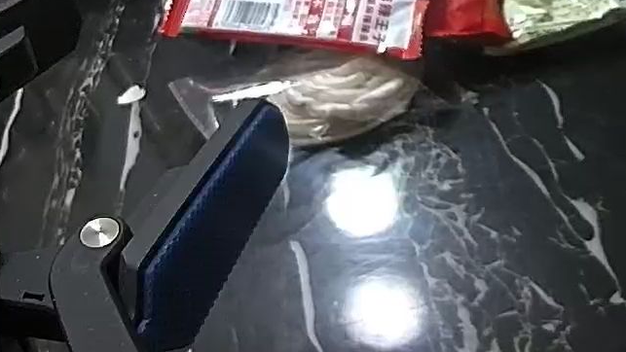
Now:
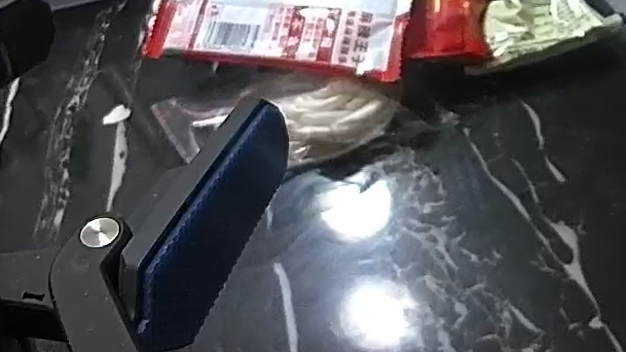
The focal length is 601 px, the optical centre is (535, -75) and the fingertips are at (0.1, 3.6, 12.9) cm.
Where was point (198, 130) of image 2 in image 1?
[217, 105]
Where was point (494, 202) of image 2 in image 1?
[513, 180]
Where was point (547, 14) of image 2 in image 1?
out of view
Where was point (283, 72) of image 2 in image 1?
[302, 51]
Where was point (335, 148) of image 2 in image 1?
[354, 126]
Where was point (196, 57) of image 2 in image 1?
[214, 36]
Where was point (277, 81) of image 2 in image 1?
[296, 60]
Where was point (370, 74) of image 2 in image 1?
[391, 51]
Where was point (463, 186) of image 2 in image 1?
[482, 164]
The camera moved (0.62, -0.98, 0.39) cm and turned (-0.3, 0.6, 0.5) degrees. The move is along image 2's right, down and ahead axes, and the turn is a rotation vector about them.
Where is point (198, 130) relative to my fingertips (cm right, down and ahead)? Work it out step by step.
Same point in image 1: (217, 105)
Lens distortion: too large to triangulate
Depth: about 21.0 cm
Right of the camera: about -14.0 cm
Down from the camera: about 8.5 cm
Offset = (right, down, depth) - fingertips = (-14.0, 8.5, 21.0) - (0.1, 3.6, 12.9) = (-14.1, 4.9, 8.1) cm
Would the fingertips close on that exact spot? no
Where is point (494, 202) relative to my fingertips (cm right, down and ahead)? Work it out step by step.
Same point in image 1: (513, 180)
Lens distortion: too large to triangulate
Depth: about 22.2 cm
Right of the camera: about -1.7 cm
Down from the camera: about 11.1 cm
Offset = (right, down, depth) - fingertips = (-1.7, 11.1, 22.2) - (0.1, 3.6, 12.9) = (-1.8, 7.5, 9.3) cm
Would the fingertips close on that exact spot? no
